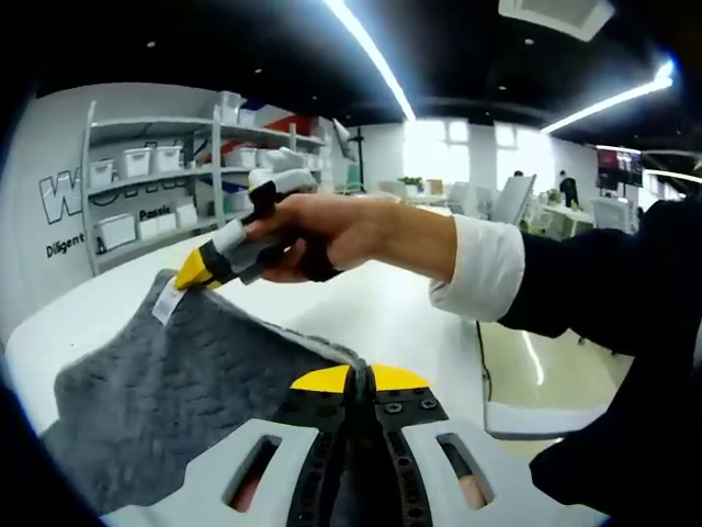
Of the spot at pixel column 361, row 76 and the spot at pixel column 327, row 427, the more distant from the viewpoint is the spot at pixel column 361, row 76.
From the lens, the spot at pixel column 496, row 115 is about 380 cm away.
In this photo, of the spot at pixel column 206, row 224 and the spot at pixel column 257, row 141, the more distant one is the spot at pixel column 257, row 141.
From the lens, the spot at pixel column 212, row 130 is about 192 cm away.
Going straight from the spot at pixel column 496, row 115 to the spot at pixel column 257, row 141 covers 502 cm.
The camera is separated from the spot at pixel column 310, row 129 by 431 cm.
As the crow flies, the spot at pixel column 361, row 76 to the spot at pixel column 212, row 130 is 250 cm.
